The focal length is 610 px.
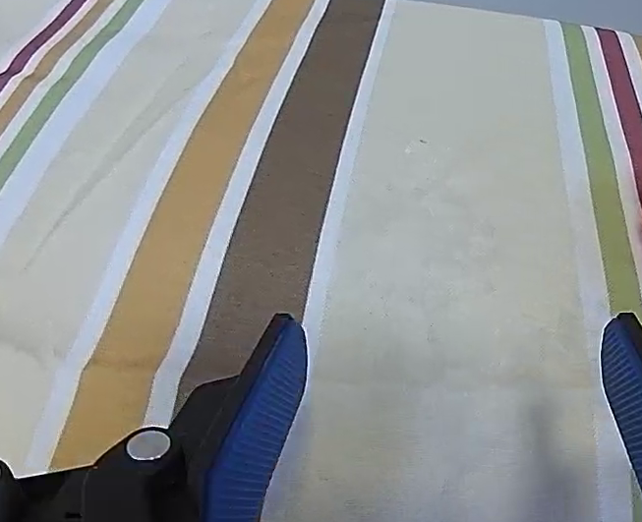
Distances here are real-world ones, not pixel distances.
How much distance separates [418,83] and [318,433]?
0.531ft

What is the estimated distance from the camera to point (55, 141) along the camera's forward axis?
242 mm

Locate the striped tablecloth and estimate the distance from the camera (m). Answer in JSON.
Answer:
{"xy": [60, 170], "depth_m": 0.230}

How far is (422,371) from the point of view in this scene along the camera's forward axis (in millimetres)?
170

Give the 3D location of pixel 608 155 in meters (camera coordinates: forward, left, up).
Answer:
(0.221, -0.114, 0.041)

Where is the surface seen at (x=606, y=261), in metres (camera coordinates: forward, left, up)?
(0.189, -0.095, -0.002)

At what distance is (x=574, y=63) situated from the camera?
0.261m

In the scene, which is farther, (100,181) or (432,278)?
(100,181)

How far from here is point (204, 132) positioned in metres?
0.240

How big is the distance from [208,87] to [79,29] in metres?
0.107

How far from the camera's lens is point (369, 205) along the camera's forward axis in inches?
8.29

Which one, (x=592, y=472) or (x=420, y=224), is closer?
(x=592, y=472)

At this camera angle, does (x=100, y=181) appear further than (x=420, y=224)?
Yes

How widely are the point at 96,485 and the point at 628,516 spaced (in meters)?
0.130

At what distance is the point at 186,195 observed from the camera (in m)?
0.218

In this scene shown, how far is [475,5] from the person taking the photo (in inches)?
14.64

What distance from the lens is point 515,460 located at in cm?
15.0

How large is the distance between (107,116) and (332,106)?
10.0 cm
